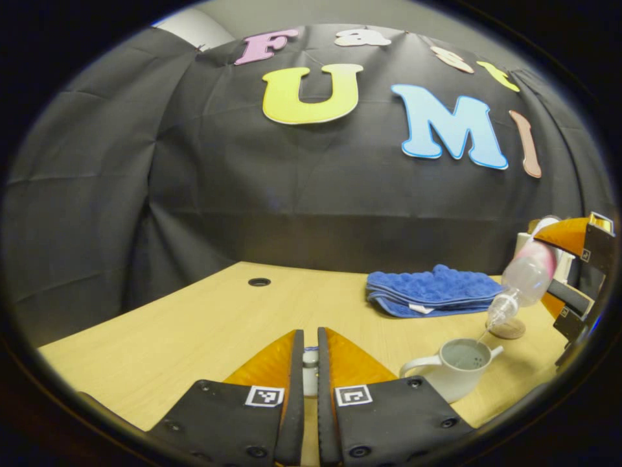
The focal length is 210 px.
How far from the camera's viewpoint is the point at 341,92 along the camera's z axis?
492 mm

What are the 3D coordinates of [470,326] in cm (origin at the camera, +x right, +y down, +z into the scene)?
(28.1, 18.3, 24.8)

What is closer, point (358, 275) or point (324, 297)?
point (324, 297)

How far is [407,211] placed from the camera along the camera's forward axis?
51.5cm

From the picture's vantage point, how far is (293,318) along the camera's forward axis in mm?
327

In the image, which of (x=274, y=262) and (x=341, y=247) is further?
(x=274, y=262)

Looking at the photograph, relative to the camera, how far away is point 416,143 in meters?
0.482

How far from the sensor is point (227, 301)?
371 millimetres

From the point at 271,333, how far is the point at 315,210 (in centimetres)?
38.2

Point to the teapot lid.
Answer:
(310, 373)

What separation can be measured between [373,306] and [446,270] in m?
0.214

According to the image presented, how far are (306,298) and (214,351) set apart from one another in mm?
242

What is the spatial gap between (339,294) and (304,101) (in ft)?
2.047

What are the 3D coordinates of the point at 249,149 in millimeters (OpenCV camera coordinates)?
(-181, -285, 554)

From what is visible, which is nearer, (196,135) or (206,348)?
(206,348)

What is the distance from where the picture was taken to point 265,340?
0.254m

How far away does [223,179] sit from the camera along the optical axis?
0.576 m

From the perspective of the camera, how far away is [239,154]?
1.834ft
